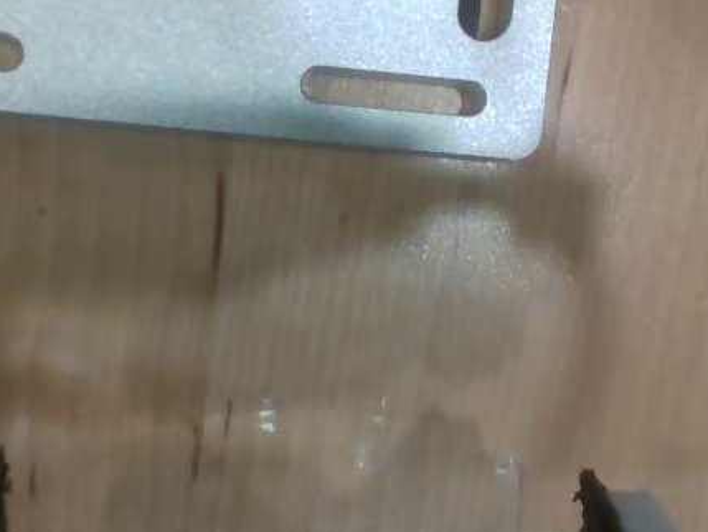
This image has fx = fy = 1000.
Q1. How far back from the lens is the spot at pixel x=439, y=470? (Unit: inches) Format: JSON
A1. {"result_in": 7}

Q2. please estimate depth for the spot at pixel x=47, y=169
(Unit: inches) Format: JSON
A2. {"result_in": 7}

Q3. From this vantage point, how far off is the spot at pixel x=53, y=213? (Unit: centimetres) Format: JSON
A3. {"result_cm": 17}

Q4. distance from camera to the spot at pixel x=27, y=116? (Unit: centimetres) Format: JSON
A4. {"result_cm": 17}

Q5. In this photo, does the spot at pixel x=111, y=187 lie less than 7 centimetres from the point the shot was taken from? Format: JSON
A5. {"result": false}

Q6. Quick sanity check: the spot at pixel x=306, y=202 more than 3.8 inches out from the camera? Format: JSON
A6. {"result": true}

